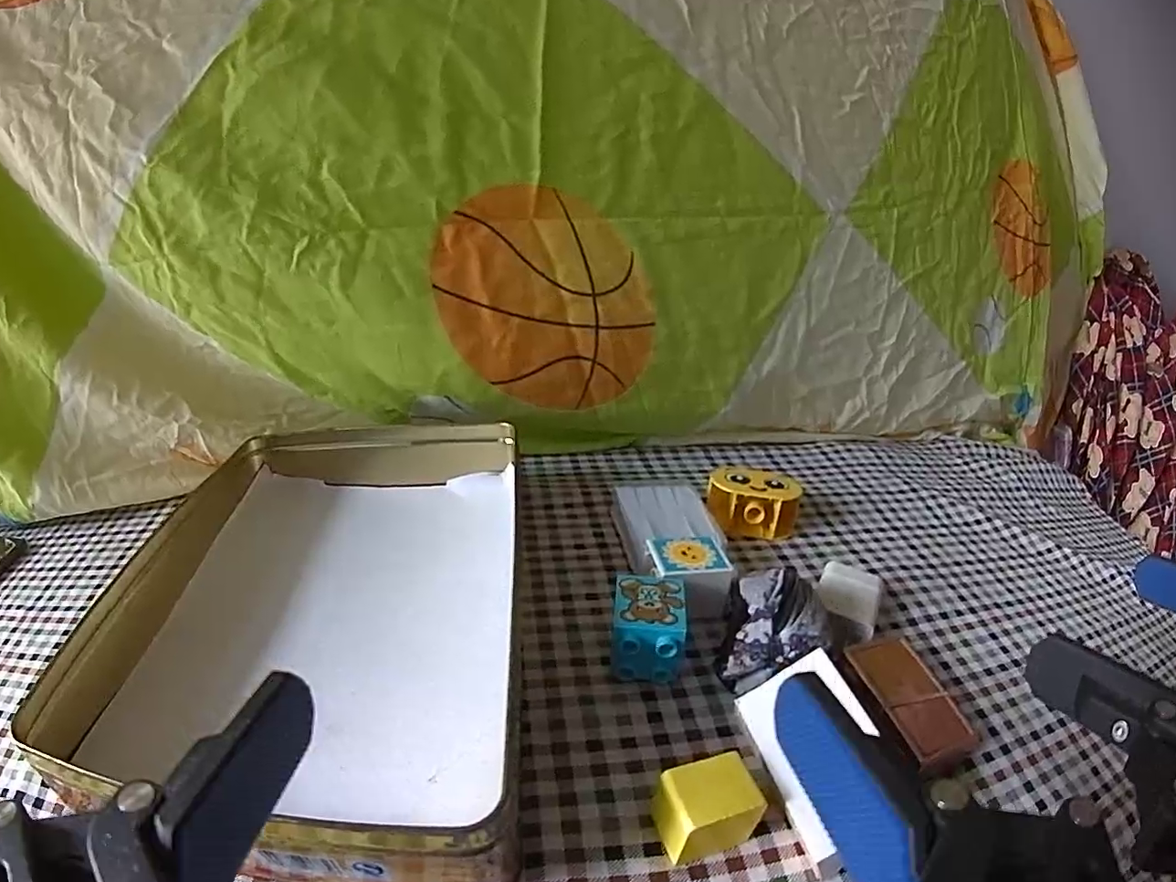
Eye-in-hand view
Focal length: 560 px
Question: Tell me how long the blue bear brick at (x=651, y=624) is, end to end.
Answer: 4.6 cm or so.

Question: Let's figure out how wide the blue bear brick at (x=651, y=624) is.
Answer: That'd be about 3.0 cm.

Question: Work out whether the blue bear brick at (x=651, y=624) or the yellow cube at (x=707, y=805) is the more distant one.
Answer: The blue bear brick, by depth.

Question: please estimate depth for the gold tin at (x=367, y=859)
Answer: Estimated at 12.8 cm.

